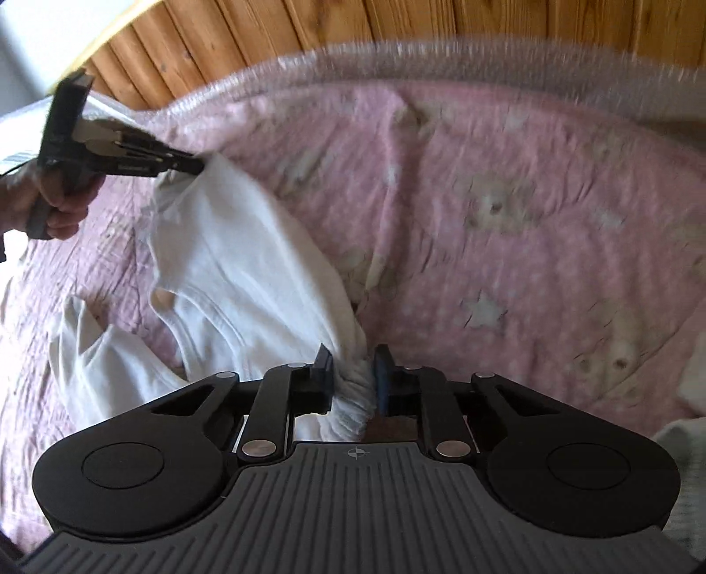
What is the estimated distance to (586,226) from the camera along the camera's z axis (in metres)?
0.22

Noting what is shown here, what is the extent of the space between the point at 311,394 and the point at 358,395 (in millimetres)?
60

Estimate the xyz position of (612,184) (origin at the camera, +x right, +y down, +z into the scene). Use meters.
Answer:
(0.226, -0.091, 0.221)

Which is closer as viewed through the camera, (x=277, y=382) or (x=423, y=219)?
(x=277, y=382)

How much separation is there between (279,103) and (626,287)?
1.346 feet

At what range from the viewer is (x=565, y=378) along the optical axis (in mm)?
172

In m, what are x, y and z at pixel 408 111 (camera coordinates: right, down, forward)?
(0.047, -0.171, 0.286)

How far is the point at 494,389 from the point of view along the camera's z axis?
82 mm

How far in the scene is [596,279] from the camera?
19.9 cm

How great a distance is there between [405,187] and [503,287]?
121mm

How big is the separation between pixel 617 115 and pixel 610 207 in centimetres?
9.5

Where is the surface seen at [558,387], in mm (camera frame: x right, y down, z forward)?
(123, 62, 171)

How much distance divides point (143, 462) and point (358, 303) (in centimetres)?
19.2

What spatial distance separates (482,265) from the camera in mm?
226

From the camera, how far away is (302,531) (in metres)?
0.04

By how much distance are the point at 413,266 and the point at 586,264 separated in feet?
0.45

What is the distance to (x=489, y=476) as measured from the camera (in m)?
0.05

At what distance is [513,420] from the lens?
0.207 feet

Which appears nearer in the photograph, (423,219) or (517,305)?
(517,305)

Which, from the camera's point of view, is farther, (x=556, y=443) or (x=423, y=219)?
(x=423, y=219)

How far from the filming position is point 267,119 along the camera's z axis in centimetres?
35.5

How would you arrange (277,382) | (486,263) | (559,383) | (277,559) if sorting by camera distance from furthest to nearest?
(486,263), (559,383), (277,382), (277,559)

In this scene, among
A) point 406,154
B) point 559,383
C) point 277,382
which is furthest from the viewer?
point 406,154
